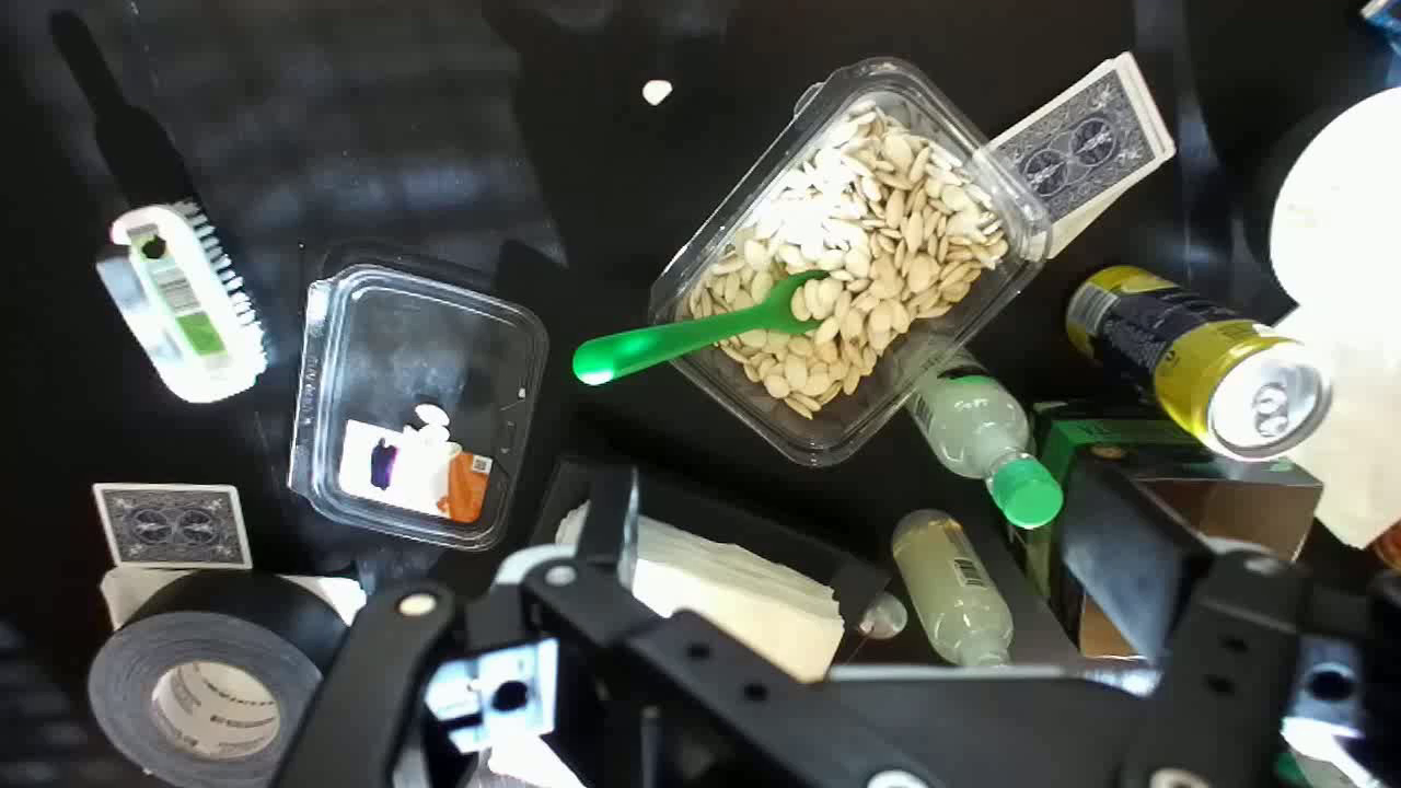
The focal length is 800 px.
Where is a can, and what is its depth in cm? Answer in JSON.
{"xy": [1232, 379], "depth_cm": 34.5}
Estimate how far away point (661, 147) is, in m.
0.44
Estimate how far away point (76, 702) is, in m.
0.58
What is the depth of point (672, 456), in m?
0.52
